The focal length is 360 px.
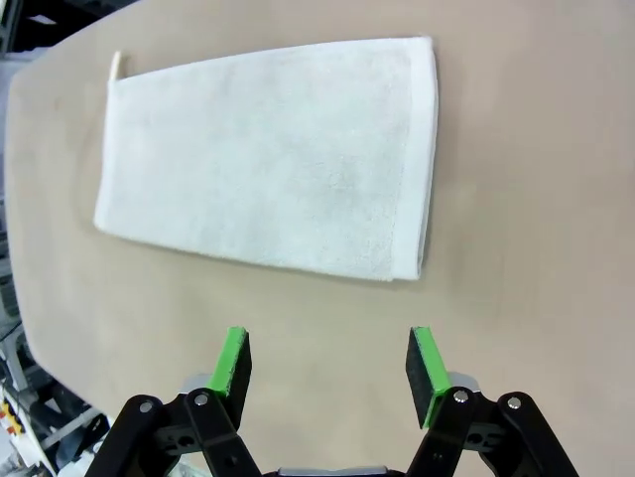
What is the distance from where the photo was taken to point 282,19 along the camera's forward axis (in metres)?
0.256

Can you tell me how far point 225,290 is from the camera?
0.328m

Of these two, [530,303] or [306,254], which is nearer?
[530,303]

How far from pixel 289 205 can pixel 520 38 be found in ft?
0.724

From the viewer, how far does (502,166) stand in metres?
0.221

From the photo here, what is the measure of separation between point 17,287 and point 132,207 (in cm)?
47.9

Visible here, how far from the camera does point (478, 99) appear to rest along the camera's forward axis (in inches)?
8.58

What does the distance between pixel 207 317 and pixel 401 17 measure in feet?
1.047

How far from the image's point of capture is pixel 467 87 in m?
0.219

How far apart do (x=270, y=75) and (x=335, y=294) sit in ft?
0.612

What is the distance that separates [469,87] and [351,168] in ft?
0.345

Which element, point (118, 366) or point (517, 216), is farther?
point (118, 366)

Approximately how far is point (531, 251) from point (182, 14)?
379 millimetres

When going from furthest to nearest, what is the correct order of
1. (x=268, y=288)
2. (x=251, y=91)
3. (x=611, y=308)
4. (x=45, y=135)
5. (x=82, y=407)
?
1. (x=82, y=407)
2. (x=45, y=135)
3. (x=268, y=288)
4. (x=251, y=91)
5. (x=611, y=308)

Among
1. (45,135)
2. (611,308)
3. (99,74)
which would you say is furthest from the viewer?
(45,135)

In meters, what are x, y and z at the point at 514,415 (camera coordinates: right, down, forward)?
(0.061, 0.052, 0.093)

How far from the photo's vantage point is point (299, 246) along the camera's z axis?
289 mm

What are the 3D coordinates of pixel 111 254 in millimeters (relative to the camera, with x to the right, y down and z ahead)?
(-253, 8, 387)

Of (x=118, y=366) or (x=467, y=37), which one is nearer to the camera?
(x=467, y=37)

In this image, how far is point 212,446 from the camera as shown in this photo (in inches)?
3.36

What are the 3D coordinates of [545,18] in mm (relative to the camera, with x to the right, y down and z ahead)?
(162, -165, 183)

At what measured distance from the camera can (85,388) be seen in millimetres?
502

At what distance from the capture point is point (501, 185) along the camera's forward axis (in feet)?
0.735
